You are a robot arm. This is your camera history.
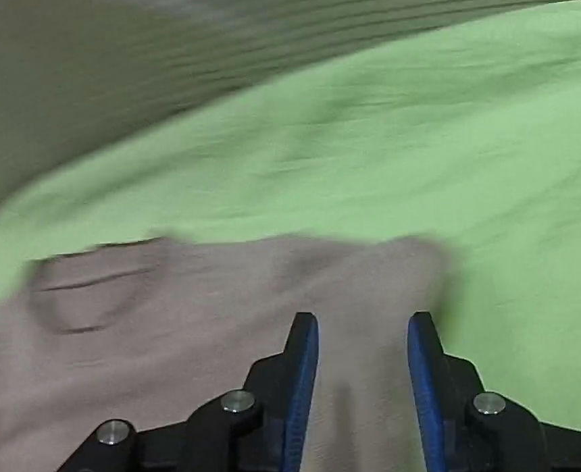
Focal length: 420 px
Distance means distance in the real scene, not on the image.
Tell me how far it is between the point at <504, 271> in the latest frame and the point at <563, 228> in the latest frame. Around 38 millimetres, point to point.
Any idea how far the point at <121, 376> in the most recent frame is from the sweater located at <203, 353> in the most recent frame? My estimate is 64 millimetres.
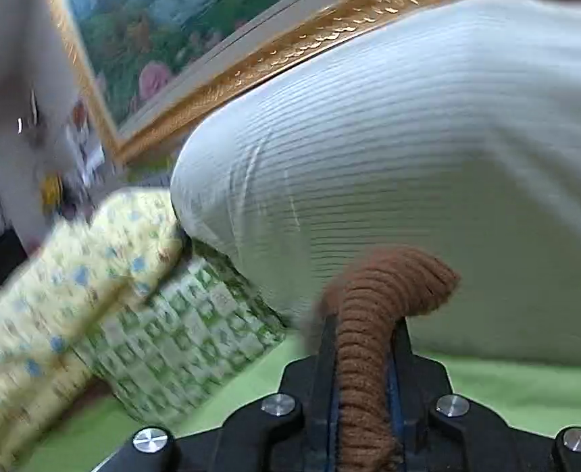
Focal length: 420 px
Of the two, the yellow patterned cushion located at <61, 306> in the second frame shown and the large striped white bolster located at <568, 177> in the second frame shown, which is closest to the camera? The large striped white bolster is closer to the camera.
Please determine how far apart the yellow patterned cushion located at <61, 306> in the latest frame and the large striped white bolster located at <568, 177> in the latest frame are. Looks like 745 millimetres.
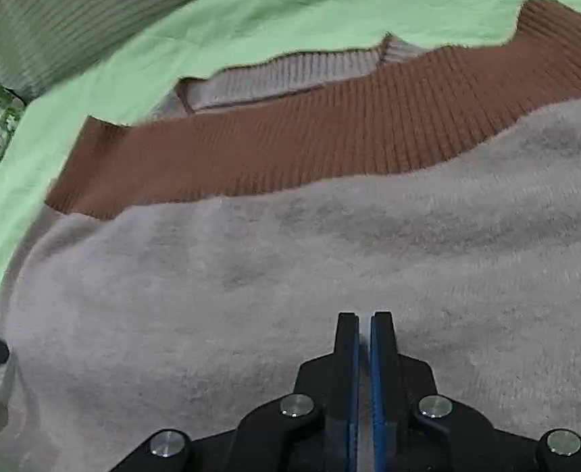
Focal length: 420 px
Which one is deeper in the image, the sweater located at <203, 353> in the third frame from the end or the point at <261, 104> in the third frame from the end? That's the point at <261, 104> in the third frame from the end.
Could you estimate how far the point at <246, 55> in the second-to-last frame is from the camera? Depth: 772 millimetres.
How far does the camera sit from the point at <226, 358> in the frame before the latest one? Somewhere near 701 millimetres.
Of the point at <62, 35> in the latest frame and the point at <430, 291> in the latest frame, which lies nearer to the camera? The point at <430, 291> in the latest frame is nearer.
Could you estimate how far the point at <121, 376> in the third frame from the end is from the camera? I'd estimate 227 millimetres.
